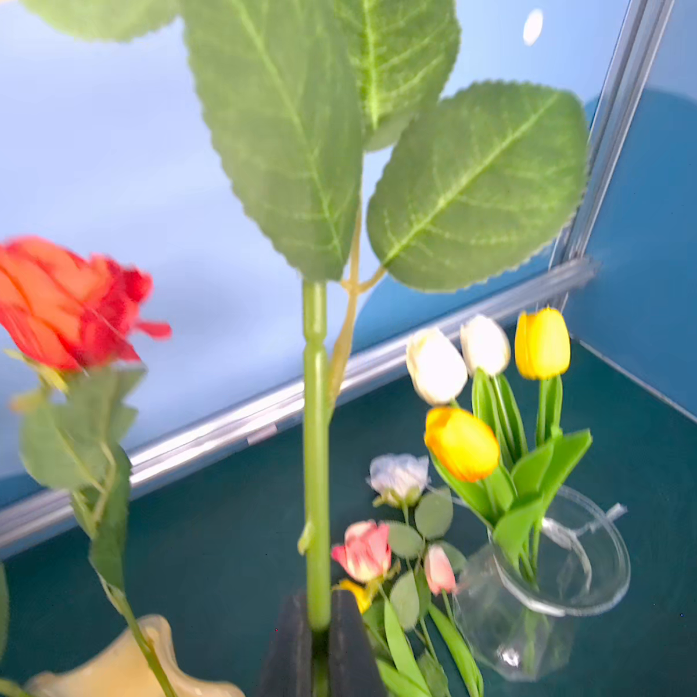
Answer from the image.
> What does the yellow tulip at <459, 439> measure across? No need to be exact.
31 mm
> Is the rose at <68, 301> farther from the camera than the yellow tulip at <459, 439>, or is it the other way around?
the yellow tulip
